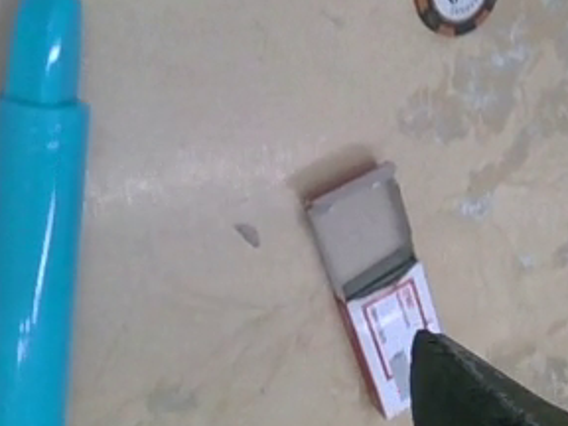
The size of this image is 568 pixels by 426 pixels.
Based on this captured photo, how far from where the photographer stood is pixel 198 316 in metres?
0.347

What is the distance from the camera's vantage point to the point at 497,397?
0.353 feet

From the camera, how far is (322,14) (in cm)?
32.7

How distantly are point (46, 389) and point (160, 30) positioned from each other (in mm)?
132

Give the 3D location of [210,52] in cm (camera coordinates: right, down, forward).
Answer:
(-2.8, -5.9, 31.2)

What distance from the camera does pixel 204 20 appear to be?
0.307m

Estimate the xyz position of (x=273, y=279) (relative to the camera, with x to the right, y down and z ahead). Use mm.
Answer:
(-5, 28, 357)

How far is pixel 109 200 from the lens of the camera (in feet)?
1.028

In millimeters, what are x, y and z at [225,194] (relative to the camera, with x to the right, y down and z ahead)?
(-24, -7, 334)

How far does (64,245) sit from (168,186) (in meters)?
0.057

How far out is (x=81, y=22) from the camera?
27.1 cm

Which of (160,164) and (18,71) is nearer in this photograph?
(18,71)

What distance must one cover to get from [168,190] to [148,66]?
0.049 m

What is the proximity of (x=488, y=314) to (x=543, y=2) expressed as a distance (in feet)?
0.488

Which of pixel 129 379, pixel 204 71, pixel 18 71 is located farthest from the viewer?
pixel 129 379

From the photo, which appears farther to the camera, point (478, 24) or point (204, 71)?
point (478, 24)

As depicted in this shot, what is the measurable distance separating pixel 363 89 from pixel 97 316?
0.139 meters

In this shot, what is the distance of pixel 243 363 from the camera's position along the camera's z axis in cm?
36.5

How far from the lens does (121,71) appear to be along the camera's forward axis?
0.299 meters

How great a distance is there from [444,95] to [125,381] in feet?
0.588

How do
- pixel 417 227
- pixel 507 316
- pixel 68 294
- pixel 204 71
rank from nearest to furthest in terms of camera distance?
pixel 68 294 → pixel 204 71 → pixel 417 227 → pixel 507 316

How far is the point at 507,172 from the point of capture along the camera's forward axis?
39.4 cm
